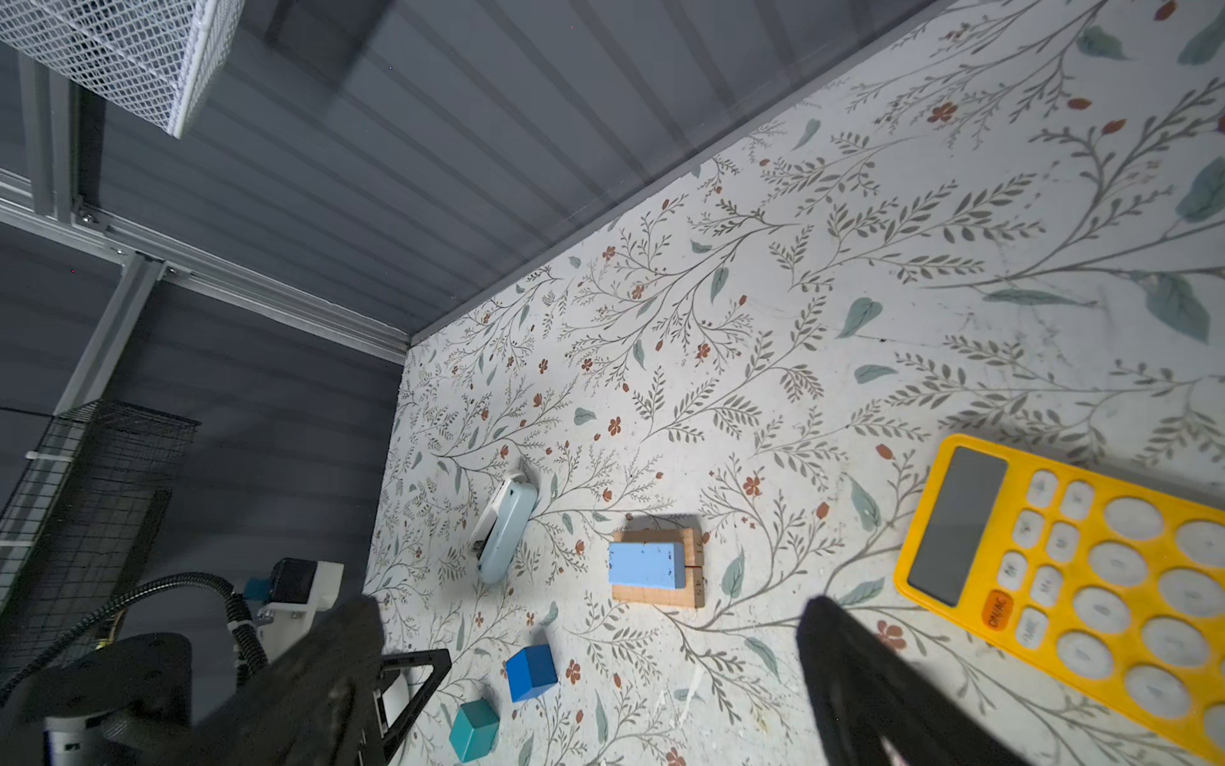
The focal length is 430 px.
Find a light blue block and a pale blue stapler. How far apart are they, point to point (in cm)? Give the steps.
Light blue block: at (644, 565), depth ≈ 31.8 cm
Pale blue stapler: at (499, 528), depth ≈ 44.3 cm
Difference in the image plane ≈ 13.4 cm
Depth difference = 44.3 − 31.8 = 12.5 cm
Total distance = √(difference in the image plane² + depth difference²) = √(13.4² + 12.5²) = 18.3 cm
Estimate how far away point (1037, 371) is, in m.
0.227
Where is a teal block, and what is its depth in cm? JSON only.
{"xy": [474, 732], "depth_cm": 38.6}
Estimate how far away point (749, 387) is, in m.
0.333
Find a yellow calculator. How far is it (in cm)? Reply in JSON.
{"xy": [1074, 565], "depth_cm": 19.0}
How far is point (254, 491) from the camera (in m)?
0.655
